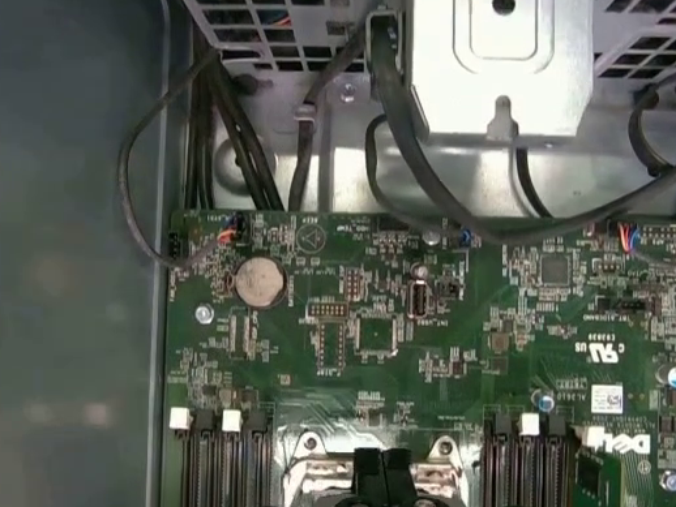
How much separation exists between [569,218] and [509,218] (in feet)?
0.077

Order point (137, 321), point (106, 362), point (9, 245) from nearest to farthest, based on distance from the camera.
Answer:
point (9, 245)
point (106, 362)
point (137, 321)

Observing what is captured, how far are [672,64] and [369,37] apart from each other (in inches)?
5.28

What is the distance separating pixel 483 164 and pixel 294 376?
4.89 inches

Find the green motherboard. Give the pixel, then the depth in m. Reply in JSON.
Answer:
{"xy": [369, 330], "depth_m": 0.215}

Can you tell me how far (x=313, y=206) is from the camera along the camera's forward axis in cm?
23.5

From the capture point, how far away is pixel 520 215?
0.746 feet

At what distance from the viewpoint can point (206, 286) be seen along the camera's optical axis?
0.220 meters

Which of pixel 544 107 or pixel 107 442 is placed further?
pixel 107 442

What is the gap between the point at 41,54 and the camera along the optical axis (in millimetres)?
136

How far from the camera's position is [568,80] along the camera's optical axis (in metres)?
0.136

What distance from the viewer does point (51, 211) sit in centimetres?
14.0

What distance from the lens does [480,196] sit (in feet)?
0.755

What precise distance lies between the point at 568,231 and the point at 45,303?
185 mm

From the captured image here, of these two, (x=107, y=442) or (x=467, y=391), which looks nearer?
(x=107, y=442)

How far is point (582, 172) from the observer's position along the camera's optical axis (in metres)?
0.228

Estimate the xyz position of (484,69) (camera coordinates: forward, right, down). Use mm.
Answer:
(138, 39, -49)

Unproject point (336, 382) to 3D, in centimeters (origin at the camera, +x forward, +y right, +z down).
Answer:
(21.4, -0.1, 5.4)
